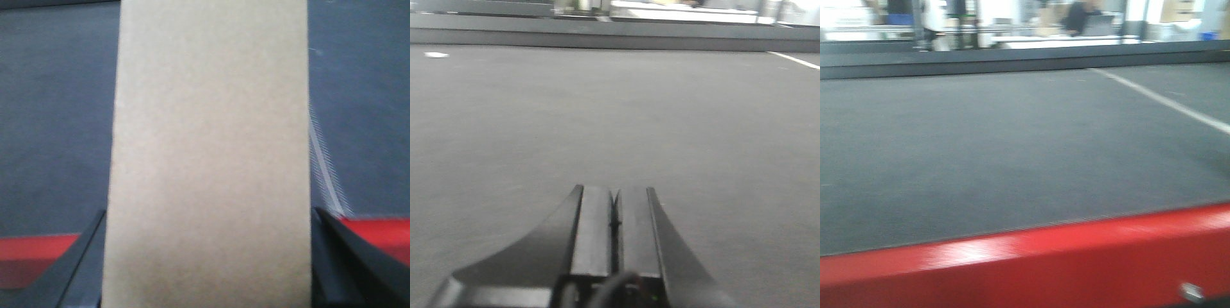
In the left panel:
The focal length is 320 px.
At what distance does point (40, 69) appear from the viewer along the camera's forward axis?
2.521ft

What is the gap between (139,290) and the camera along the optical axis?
0.248 feet

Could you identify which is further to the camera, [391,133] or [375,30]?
[375,30]

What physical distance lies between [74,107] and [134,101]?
615 millimetres

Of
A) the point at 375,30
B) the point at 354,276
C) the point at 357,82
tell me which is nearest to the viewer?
the point at 354,276

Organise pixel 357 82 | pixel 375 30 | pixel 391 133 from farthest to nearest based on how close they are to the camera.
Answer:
pixel 375 30
pixel 357 82
pixel 391 133

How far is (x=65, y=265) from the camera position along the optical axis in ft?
0.250

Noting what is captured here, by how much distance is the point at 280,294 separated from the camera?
0.248 ft

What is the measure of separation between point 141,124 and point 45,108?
65.1 centimetres

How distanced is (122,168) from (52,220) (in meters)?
0.436

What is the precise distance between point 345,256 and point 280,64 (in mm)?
50

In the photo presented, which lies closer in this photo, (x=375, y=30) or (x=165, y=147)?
(x=165, y=147)

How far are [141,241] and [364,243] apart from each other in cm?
5.5

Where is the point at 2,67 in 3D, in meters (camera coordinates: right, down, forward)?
(-0.502, -0.190, 0.791)

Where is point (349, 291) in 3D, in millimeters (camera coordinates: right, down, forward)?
(32, 33, 70)

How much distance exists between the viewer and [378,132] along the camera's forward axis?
52.0 cm

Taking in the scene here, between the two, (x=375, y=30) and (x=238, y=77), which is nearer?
(x=238, y=77)

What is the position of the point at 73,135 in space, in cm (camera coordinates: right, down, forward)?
(-24.0, -1.5, 58.1)

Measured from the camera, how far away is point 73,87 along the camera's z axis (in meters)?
0.692

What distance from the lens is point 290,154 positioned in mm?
79

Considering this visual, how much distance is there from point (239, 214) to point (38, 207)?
477 millimetres

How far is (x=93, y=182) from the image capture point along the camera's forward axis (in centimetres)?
49.8

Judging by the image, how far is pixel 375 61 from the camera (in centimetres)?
66.0
